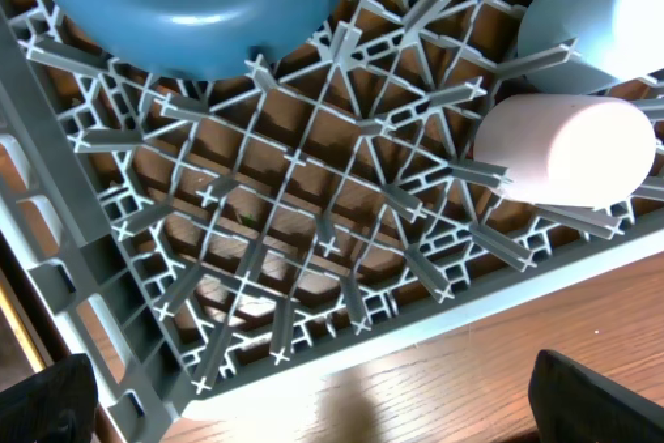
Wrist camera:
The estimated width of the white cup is 6 cm.
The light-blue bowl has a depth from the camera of 21 cm.
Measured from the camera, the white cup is 22 cm away.
